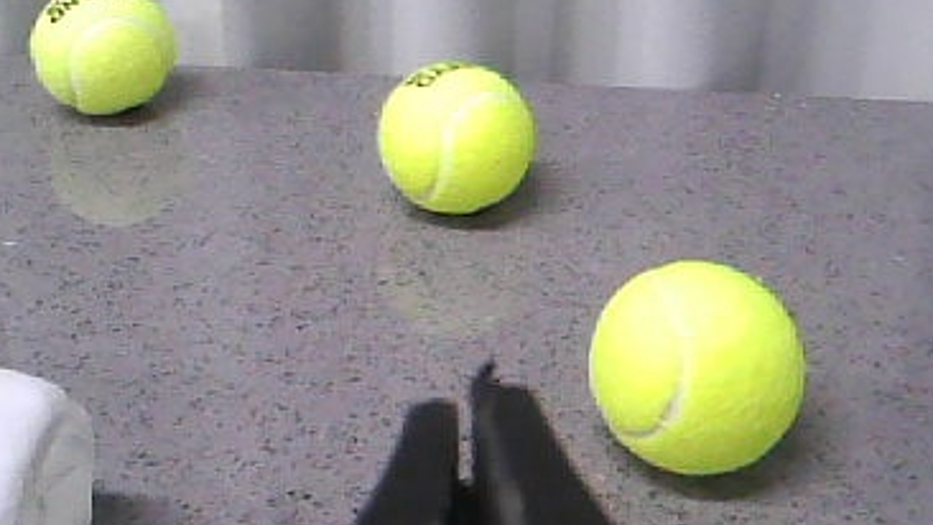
1. narrower than 2 inches, the tennis ball at pixel (694, 350)? Reply YES or NO.
NO
2. What's the z-distance of the tennis ball at pixel (694, 350) from the camera?
Around 14.7 inches
